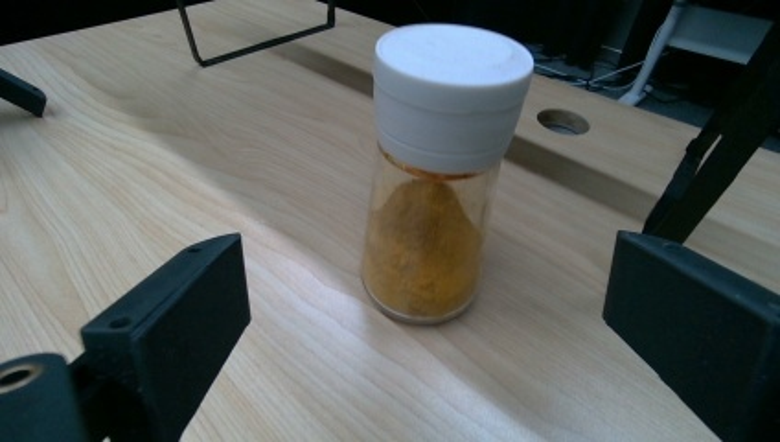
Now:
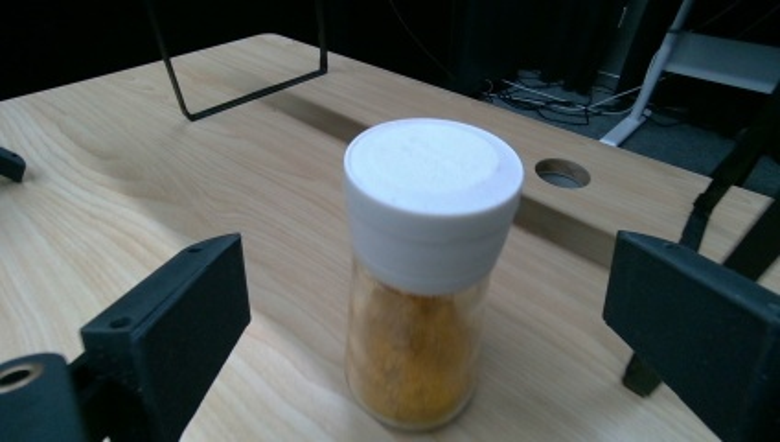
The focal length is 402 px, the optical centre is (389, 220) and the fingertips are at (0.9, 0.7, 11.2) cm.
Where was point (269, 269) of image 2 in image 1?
[286, 196]
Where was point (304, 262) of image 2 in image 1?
[318, 191]
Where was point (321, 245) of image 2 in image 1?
[333, 177]
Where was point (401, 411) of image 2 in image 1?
[414, 301]
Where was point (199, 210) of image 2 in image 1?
[216, 145]
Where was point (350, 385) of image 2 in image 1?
[366, 286]
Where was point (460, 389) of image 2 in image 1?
[467, 283]
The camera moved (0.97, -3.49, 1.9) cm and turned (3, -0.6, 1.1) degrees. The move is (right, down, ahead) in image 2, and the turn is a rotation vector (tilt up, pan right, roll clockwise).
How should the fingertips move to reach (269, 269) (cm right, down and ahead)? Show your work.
Match in image 1: (286, 196)
Lens distortion: small
With the camera's turn undone = (286, 196) rotated by (-3, 0.6, -1.1) degrees = (290, 219)
Shift in y = 219 - 269 = -50 px
Pixels from centre = 219 - 220 = -1 px
Depth = (focal length * move down - pixels from centre * move ahead) / shift = (402 * (-3.49) - (-1) * 1.9) / (-50) = (-1402.98 - (-1.9)) / (-50) = -1401.08 / (-50) = 28.0 cm
Right of the camera = (x - centre x) * depth / focal length = (269 - 389) * 28.0 / 402 = -8.4 cm
Down from the camera = (y - centre y) * depth / focal length = (269 - 220) * 28.0 / 402 = 3.4 cm
From the fingertips = (right, down, depth) - fingertips = (-8.4, 3.4, 28.0) - (0.9, 0.7, 11.2) = (-9.3, 2.7, 16.8) cm
If I closed now, would that point be between the fingertips? no
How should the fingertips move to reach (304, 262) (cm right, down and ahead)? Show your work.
Match in image 1: (318, 191)
Lens distortion: small
With the camera's turn undone = (318, 191) rotated by (-3, 0.6, -1.1) degrees = (322, 213)
Shift in y = 213 - 262 = -49 px
Pixels from centre = 213 - 220 = -7 px
Depth = (focal length * move down - pixels from centre * move ahead) / shift = (402 * (-3.49) - (-7) * 1.9) / (-49) = (-1402.98 - (-13.3)) / (-49) = -1389.68 / (-49) = 28.4 cm
Right of the camera = (x - centre x) * depth / focal length = (304 - 389) * 28.4 / 402 = -6.0 cm
Down from the camera = (y - centre y) * depth / focal length = (262 - 220) * 28.4 / 402 = 3.0 cm
From the fingertips = (right, down, depth) - fingertips = (-6.0, 3.0, 28.4) - (0.9, 0.7, 11.2) = (-6.9, 2.3, 17.2) cm
If I closed now, would that point be between the fingertips? no
